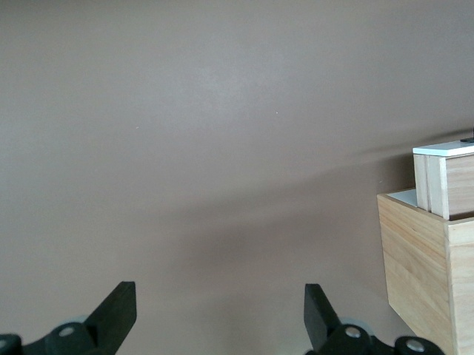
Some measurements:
Is the gripper to the left of the box at x=428, y=248 in the image? Return JSON.
Answer: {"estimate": true}
How much more forward travel do the fingers need to be level with the box at x=428, y=248? (in cm) A rough figure will do. Return JSON.
Answer: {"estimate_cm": 28}
